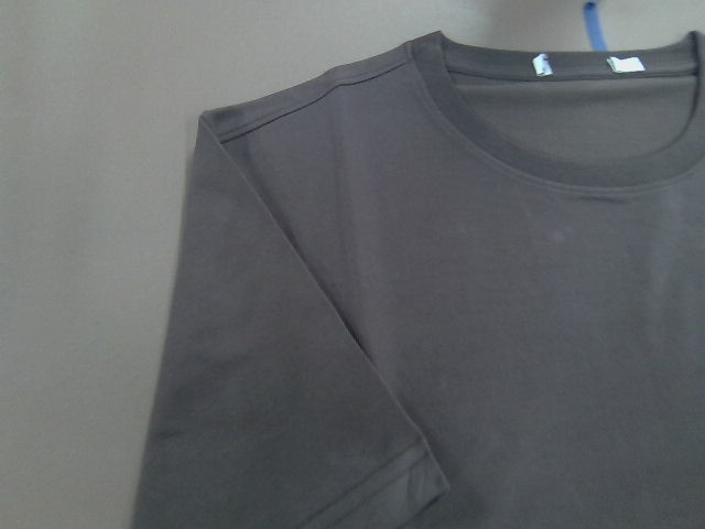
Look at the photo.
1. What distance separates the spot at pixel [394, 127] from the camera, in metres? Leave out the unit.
0.290
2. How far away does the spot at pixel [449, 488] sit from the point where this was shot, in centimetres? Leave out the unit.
22.1
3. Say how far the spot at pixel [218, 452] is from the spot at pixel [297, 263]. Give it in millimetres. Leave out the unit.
93
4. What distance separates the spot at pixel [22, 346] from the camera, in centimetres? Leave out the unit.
23.1
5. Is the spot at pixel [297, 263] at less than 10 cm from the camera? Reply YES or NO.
NO
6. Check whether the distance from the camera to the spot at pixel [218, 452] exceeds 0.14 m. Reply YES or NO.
YES
